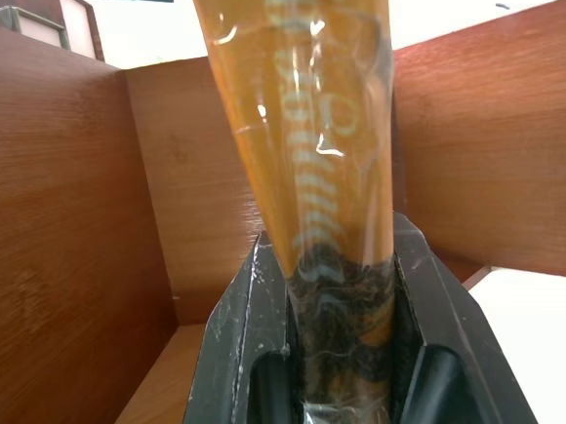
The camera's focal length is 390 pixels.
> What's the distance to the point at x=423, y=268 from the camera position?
6.8 cm
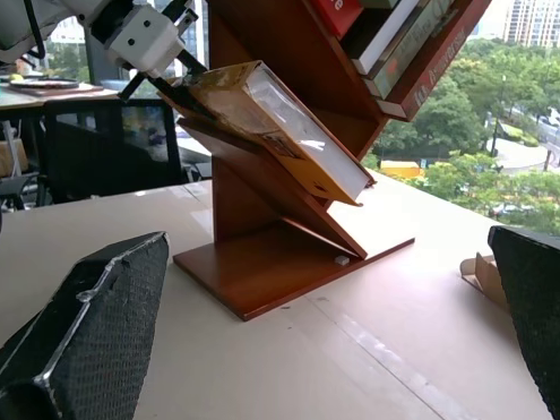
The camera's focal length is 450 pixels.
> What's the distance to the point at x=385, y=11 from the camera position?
41.2 cm
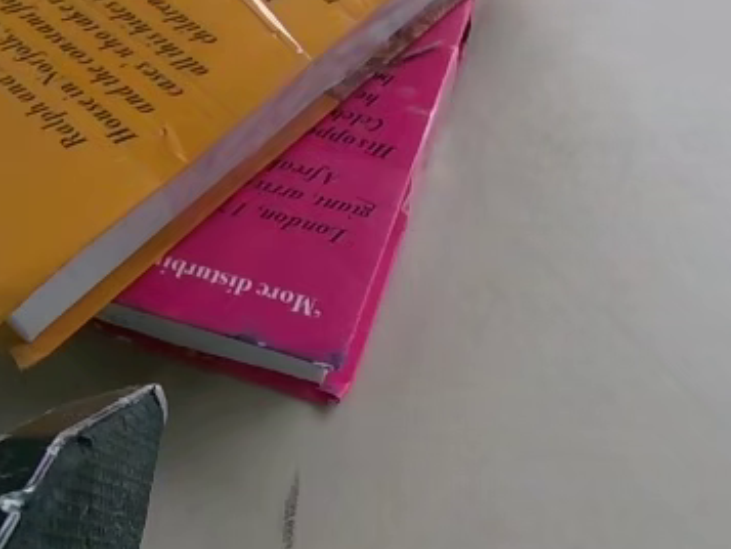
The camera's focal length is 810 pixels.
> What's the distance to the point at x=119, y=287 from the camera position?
15.9 cm
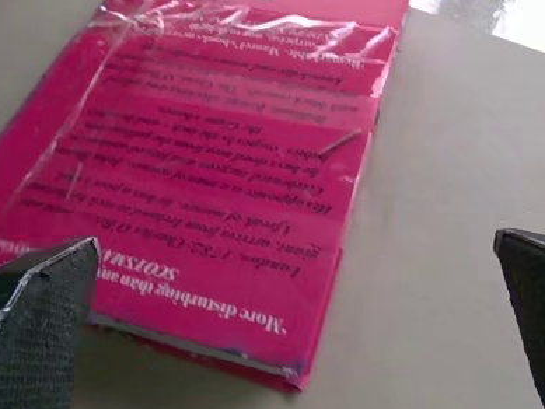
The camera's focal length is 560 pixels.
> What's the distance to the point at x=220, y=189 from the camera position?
16.5 cm
